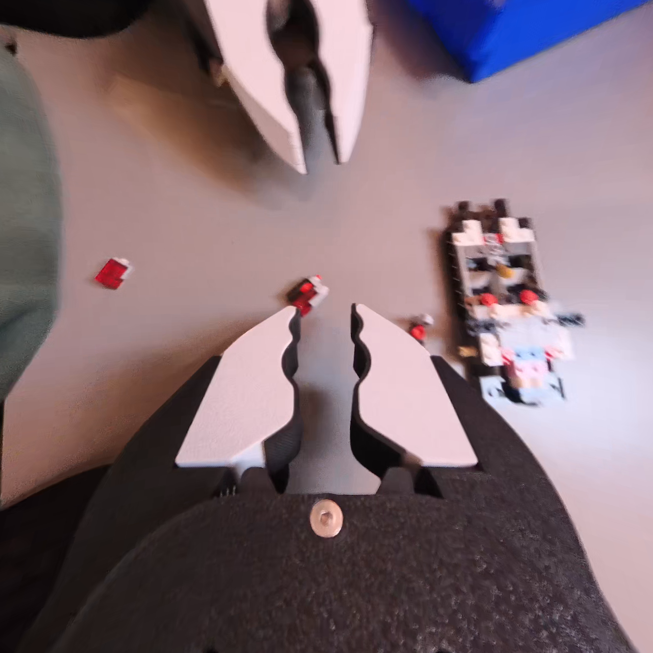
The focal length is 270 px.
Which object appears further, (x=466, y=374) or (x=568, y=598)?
(x=466, y=374)

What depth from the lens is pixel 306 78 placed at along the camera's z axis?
0.205 meters

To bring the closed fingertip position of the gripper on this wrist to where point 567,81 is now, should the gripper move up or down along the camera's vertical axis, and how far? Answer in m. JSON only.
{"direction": "up", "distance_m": 0.178}

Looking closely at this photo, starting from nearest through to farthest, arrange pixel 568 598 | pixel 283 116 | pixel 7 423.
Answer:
pixel 568 598 < pixel 283 116 < pixel 7 423

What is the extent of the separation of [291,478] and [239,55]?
211 mm

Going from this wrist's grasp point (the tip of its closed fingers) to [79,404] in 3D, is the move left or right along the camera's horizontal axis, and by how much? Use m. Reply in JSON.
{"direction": "left", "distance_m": 0.144}

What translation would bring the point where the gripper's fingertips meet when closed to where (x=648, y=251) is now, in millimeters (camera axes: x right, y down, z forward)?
(216, -42, 39)

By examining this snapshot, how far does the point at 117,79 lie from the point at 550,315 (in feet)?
1.088

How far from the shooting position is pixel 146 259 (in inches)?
6.99

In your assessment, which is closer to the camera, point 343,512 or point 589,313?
point 343,512

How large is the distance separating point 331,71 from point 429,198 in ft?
0.318

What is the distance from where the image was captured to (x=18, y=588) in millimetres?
123

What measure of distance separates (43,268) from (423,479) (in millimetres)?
227

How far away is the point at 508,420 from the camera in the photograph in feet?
0.534

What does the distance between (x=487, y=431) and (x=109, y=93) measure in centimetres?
30.9

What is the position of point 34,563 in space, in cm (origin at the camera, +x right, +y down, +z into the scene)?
(-13.4, 10.9, 12.6)

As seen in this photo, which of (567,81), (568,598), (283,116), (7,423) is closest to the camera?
(568,598)

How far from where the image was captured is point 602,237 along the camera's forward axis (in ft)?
0.606

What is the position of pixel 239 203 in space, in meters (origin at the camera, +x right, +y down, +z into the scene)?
(-0.059, -0.084, 0.186)

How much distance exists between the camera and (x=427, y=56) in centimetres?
21.1

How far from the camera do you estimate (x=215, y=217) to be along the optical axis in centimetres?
18.4

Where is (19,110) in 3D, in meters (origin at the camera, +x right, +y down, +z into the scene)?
(-0.193, -0.136, 0.172)

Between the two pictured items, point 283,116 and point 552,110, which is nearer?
point 283,116

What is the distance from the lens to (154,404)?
0.529 ft

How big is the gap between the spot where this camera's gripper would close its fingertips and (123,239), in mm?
146

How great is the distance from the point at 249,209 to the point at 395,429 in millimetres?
171

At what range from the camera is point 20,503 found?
0.143m
